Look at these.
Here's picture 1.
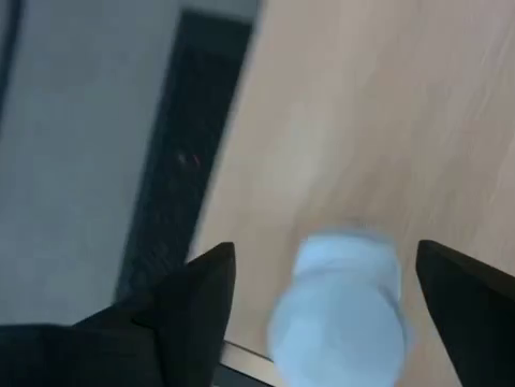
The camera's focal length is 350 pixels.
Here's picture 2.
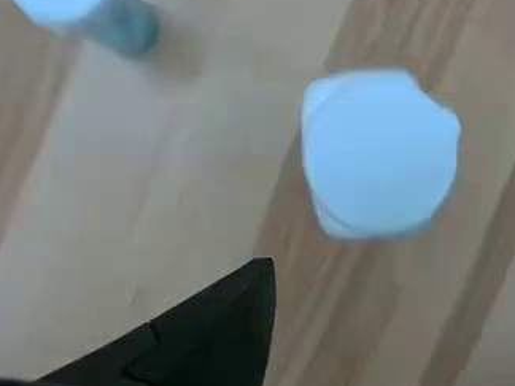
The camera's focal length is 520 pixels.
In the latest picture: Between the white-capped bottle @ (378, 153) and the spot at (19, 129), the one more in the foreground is the white-capped bottle @ (378, 153).
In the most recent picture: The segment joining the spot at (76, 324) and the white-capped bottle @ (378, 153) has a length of 153 mm.
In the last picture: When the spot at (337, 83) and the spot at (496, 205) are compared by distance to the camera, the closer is the spot at (337, 83).
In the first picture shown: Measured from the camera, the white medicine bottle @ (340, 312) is 95 mm away.
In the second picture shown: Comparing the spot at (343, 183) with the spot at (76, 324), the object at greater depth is the spot at (76, 324).
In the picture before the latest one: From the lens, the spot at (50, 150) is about 1037 mm away.
